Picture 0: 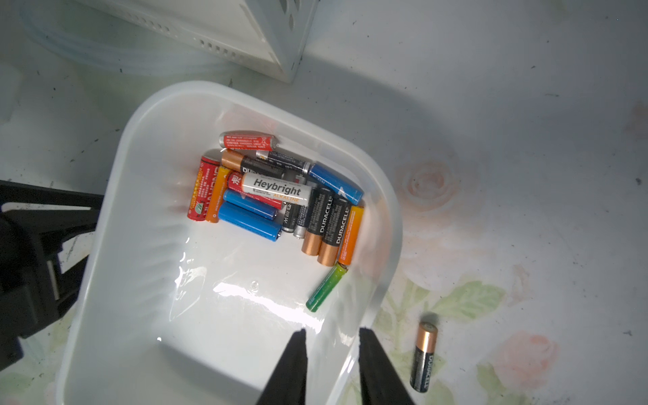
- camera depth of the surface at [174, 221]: 182 mm
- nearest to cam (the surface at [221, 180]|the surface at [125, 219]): The surface at [125, 219]
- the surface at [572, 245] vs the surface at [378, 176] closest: The surface at [378, 176]
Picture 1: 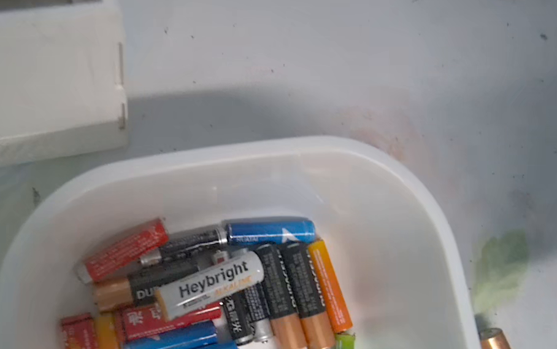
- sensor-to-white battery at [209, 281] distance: 170 mm
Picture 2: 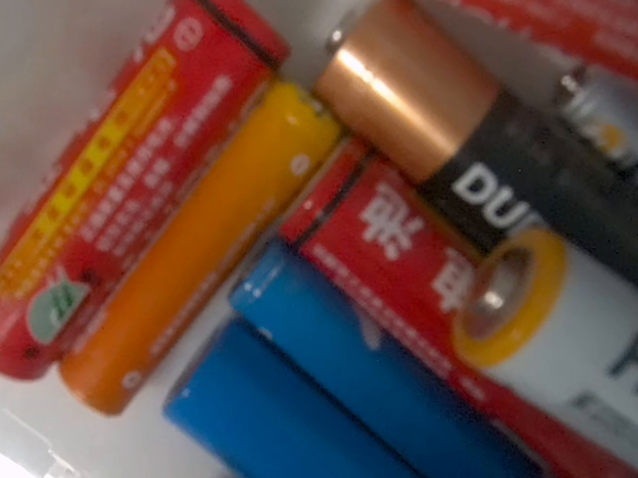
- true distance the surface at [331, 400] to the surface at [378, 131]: 30 mm
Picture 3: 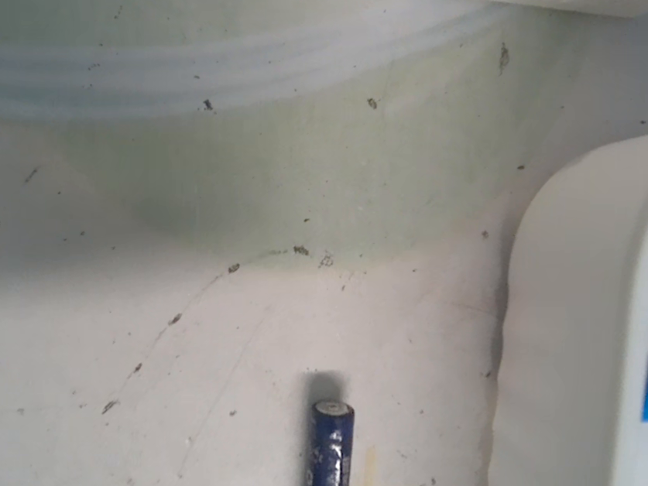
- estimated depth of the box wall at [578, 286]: 131 mm
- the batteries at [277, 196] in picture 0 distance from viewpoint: 164 mm
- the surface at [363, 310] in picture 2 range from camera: 82 mm
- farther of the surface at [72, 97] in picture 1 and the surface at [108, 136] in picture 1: The surface at [108, 136] in picture 1
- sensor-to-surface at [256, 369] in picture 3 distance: 162 mm
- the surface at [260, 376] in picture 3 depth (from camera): 162 mm
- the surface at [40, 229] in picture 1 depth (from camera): 119 mm
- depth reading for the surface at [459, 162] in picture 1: 258 mm
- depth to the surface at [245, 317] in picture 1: 185 mm
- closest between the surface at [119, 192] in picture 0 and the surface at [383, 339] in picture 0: The surface at [119, 192] in picture 0
